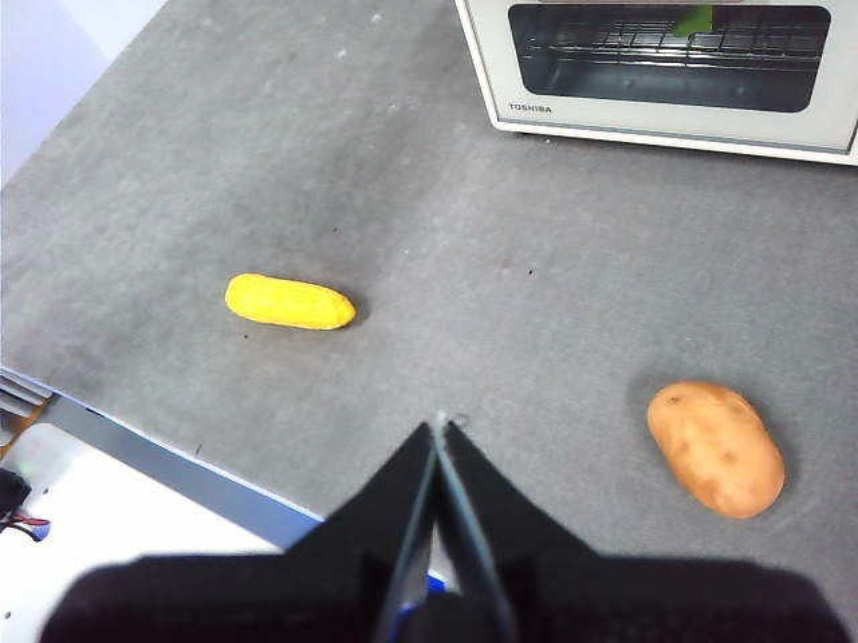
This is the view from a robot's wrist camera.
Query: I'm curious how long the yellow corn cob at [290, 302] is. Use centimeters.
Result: 13.0 cm
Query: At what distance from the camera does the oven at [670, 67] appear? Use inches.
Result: 20.2 in
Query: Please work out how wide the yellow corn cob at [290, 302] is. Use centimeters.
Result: 4.3 cm
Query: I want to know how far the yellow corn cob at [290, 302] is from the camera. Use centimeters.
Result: 53.8 cm
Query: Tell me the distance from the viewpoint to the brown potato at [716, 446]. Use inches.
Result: 14.1 in
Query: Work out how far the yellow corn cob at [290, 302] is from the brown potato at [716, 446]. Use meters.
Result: 0.358 m
